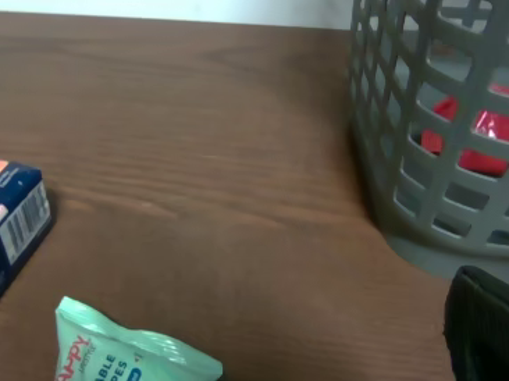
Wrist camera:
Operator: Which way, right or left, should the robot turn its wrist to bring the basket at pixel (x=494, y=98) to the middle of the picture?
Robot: Right.
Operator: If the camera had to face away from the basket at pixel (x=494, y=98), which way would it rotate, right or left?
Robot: Left.
